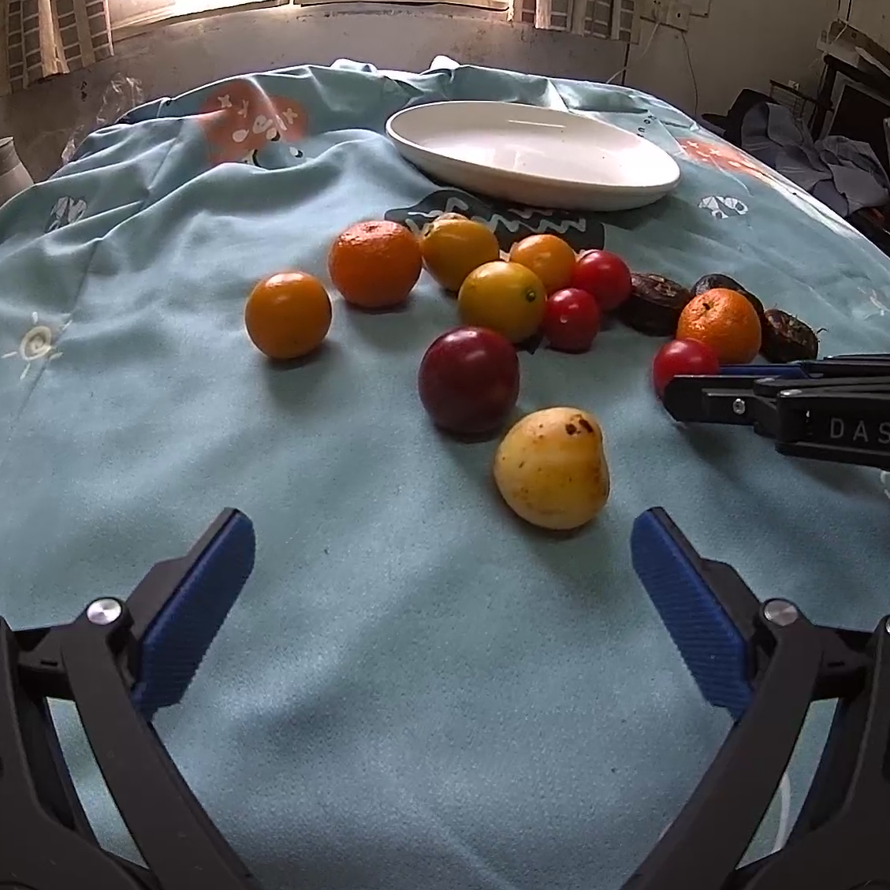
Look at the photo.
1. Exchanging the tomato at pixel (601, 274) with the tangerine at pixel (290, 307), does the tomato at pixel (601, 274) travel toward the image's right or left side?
Left.
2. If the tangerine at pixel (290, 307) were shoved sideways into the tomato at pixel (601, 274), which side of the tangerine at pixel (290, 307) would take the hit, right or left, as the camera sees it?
Right.
